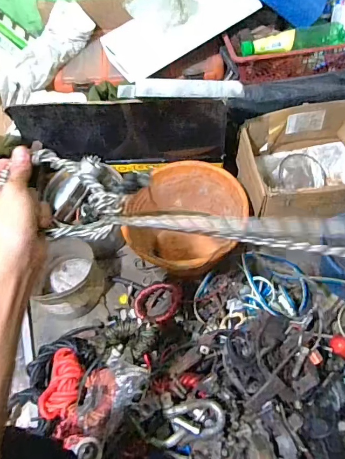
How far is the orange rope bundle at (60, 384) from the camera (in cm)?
70.7
